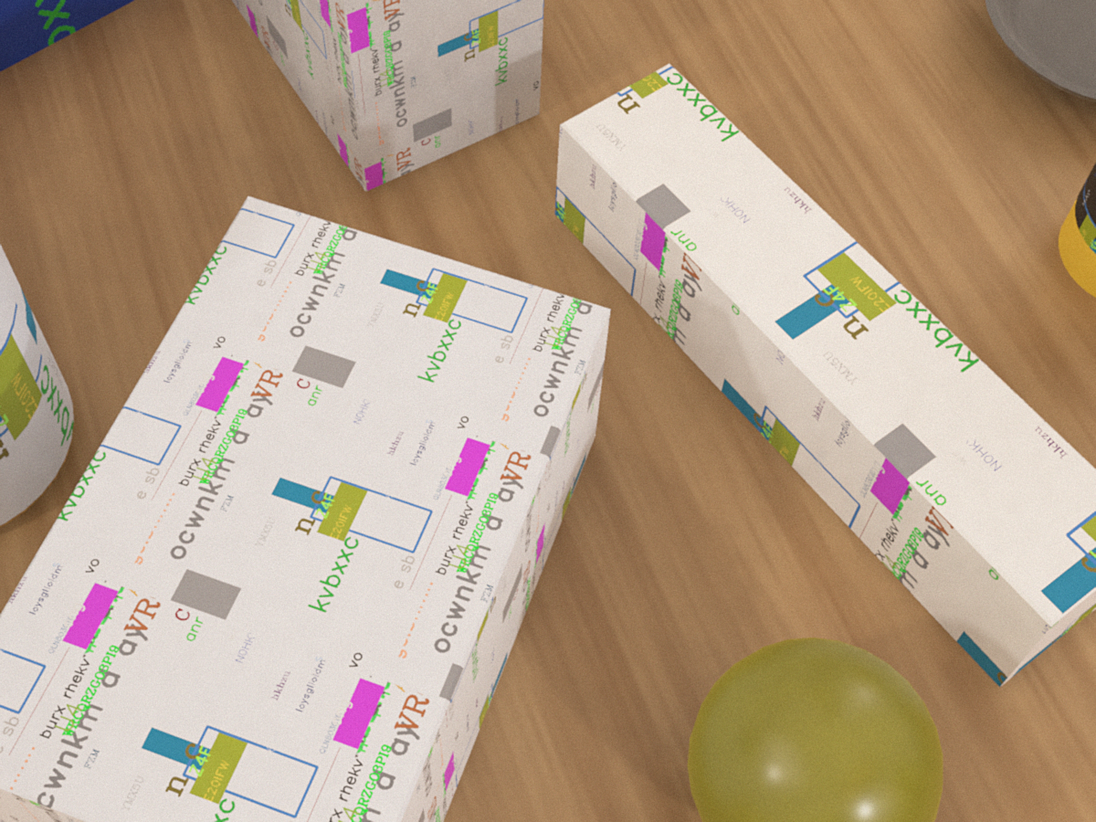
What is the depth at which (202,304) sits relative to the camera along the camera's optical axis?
35.2 centimetres

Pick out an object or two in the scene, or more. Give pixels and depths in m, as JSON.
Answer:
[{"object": "ball", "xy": [815, 740], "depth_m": 0.310}]

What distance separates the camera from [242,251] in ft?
1.18

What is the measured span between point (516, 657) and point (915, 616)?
10.4cm

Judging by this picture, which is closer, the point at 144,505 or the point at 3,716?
the point at 3,716

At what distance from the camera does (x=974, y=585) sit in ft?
1.18

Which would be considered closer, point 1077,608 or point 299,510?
point 299,510

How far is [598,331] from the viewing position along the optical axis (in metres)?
0.35

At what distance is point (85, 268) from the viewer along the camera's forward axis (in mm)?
434

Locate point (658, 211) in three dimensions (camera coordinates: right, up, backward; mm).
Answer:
(30, 54, -398)

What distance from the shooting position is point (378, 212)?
0.45m

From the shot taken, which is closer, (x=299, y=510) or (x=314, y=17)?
(x=299, y=510)

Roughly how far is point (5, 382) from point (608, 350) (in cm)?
16.4

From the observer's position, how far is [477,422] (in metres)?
0.34

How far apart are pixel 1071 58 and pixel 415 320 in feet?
0.85

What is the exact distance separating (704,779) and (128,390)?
195 millimetres

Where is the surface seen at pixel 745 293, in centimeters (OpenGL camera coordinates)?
(5.1, 3.0, -38.6)

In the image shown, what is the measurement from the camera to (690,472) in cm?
40.6
